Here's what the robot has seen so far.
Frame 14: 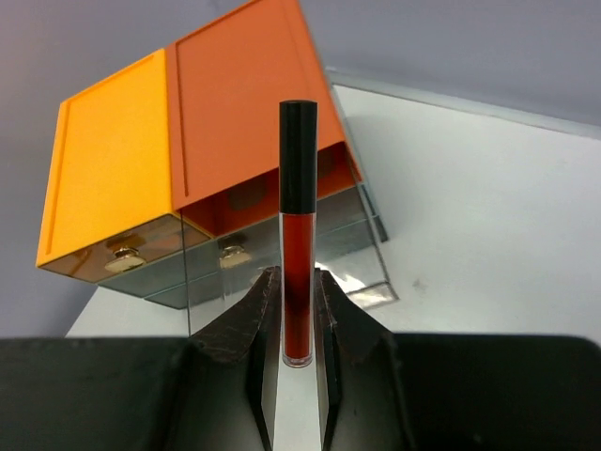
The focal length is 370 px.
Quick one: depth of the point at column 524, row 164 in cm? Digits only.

46.3

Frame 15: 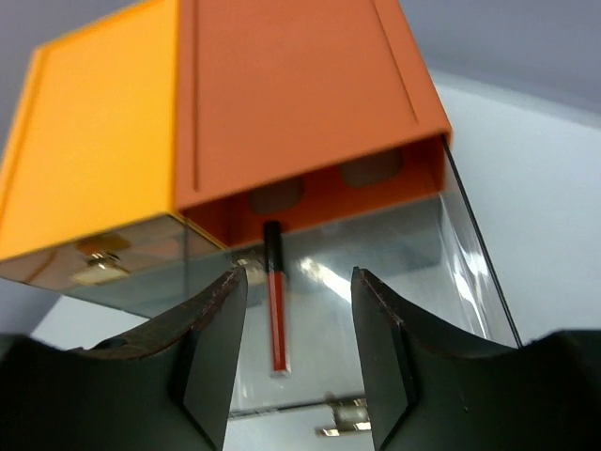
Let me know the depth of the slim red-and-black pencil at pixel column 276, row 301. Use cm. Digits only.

24.8

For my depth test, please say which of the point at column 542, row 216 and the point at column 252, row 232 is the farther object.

point at column 542, row 216

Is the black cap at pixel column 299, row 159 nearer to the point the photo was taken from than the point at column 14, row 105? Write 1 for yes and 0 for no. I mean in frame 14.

1

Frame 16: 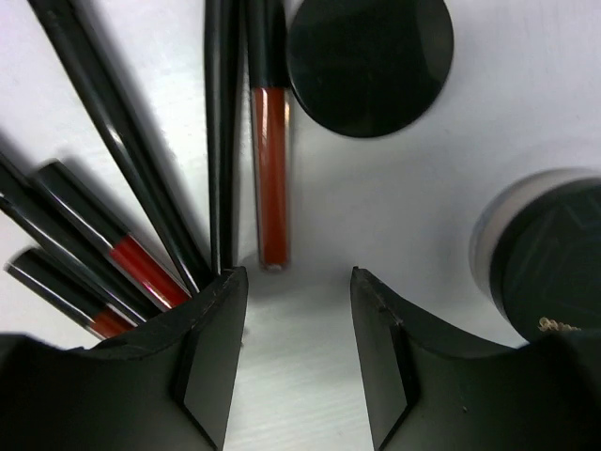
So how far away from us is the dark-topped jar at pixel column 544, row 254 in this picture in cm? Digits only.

11.6

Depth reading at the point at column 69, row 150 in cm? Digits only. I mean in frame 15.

27.7

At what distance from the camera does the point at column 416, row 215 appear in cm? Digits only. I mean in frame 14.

48.7

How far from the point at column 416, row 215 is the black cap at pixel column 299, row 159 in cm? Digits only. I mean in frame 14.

40.2

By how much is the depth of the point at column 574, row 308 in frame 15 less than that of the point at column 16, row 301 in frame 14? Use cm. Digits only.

24.0

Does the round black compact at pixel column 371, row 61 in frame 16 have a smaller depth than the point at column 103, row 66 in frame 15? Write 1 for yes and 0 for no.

1

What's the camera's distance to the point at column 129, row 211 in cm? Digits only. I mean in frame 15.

23.0

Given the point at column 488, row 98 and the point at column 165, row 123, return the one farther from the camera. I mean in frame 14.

point at column 488, row 98

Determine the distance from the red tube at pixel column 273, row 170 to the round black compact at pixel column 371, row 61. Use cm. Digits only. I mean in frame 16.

4.9

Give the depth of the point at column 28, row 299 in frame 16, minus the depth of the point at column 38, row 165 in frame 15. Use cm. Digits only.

-12.2

